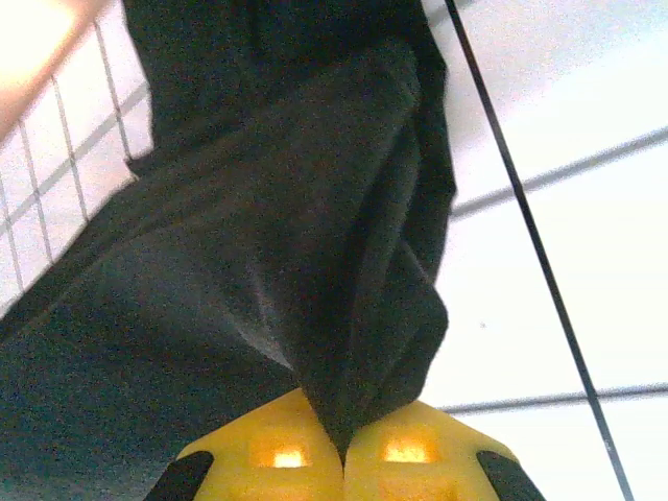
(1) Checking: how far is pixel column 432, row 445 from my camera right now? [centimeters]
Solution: 6.7
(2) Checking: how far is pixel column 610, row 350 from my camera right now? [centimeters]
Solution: 17.9
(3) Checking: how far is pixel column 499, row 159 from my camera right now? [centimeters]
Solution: 20.0
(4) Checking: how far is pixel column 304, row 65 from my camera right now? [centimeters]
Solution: 24.4
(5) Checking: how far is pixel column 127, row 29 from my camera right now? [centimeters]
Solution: 34.2
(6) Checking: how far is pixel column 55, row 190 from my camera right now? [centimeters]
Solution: 46.3
